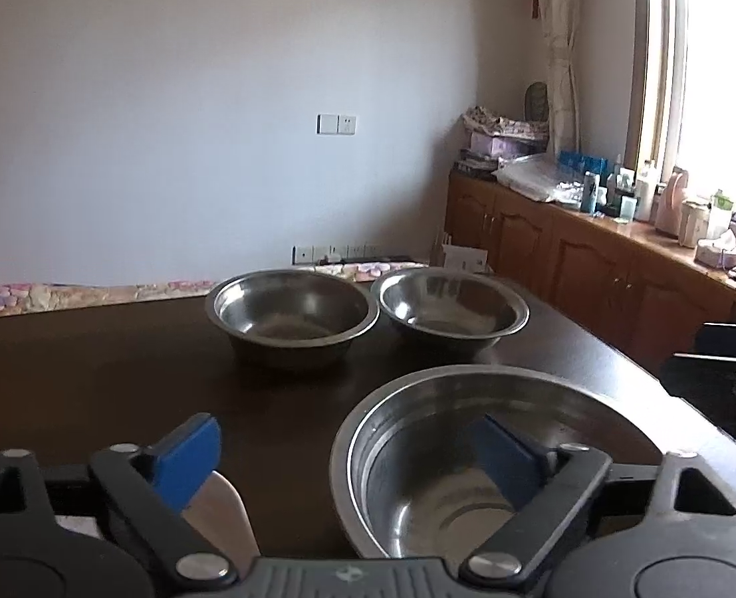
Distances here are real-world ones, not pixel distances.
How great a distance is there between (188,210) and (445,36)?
4.522 ft

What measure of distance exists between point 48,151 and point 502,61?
2082 millimetres

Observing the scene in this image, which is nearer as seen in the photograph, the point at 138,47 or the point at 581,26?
the point at 138,47

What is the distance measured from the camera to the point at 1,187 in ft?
5.22

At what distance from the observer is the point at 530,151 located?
2045mm

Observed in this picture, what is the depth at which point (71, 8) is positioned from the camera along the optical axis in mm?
1426

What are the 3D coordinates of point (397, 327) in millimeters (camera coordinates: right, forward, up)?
(23, 379, -22)

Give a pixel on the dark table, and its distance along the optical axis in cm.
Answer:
(48, 378), 30.4 cm

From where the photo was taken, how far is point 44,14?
4.565 feet

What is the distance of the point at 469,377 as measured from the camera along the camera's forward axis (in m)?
0.27

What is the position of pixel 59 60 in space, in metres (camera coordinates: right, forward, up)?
(-1.206, 1.496, 0.953)

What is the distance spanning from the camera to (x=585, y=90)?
1.84 metres

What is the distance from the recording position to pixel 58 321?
377 millimetres

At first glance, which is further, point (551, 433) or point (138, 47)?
point (138, 47)

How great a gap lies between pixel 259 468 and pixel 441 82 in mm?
2168

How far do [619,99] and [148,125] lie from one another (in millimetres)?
1891

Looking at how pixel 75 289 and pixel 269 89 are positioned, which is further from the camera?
pixel 269 89

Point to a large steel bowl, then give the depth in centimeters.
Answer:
[427,424], 25.8 centimeters

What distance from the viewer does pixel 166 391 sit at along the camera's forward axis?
1.024 ft
